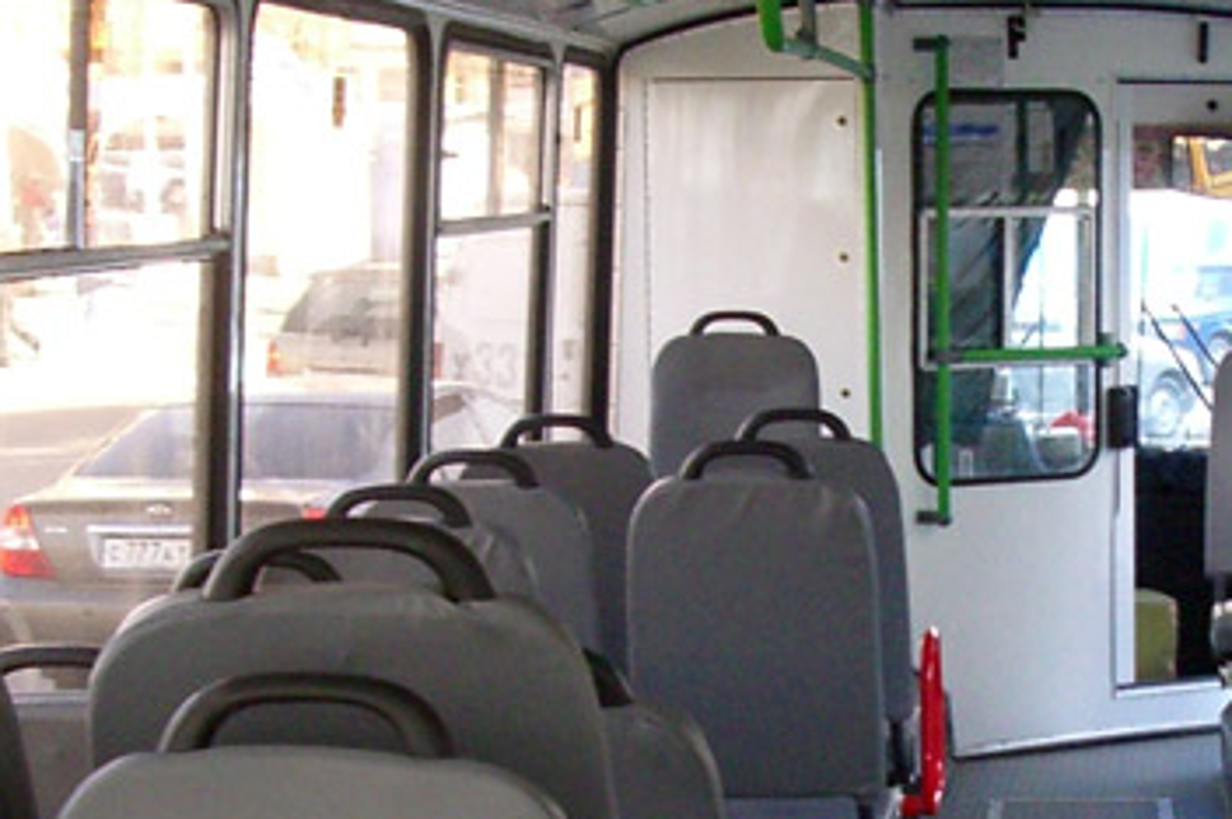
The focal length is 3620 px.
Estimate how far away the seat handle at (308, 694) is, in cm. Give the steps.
Edge pixels: (160, 737), (452, 742)
True span ≈ 20.5 cm
Apparent span = sqrt((452 - 160)^2 + (742 - 737)^2) = 292 px
Distance = focal length * true span / apparent span = 3620 * 20.5 / 292 = 254.1 cm
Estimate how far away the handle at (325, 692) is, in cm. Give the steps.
Edge pixels: (160, 737), (452, 742)
True span ≈ 20.5 cm
Apparent span = sqrt((452 - 160)^2 + (742 - 737)^2) = 292 px
Distance = focal length * true span / apparent span = 3620 * 20.5 / 292 = 254.1 cm
